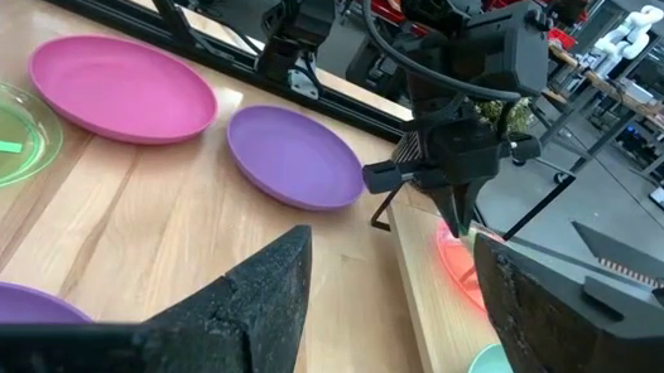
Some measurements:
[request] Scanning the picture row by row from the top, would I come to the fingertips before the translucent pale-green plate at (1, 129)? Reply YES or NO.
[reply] NO
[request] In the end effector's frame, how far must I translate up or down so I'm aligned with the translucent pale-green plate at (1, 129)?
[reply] 3.8 centimeters down
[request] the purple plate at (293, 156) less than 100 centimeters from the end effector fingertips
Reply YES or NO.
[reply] YES
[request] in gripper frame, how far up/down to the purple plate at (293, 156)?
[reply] 12.1 centimeters down
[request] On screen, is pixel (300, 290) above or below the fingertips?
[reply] below
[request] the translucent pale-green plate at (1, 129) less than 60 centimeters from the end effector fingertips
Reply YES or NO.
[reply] YES
